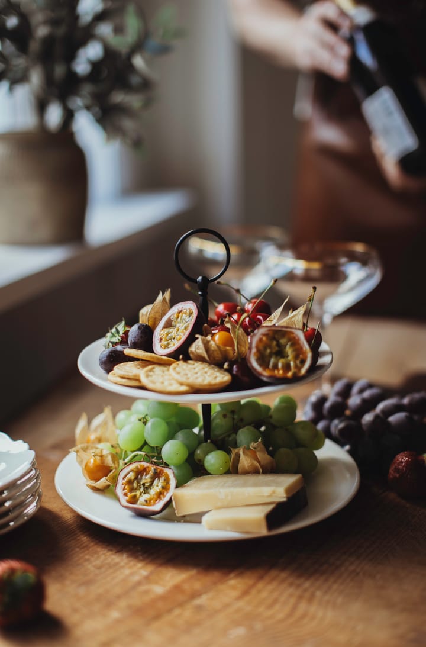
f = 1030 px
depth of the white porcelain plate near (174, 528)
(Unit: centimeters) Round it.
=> 87 cm
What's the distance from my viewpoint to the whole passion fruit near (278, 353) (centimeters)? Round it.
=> 87 cm
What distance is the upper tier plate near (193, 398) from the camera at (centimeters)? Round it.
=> 83 cm
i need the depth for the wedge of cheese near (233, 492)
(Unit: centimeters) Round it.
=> 86 cm
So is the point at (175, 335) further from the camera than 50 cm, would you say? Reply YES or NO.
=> YES
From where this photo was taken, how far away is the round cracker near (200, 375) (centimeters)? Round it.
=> 85 cm
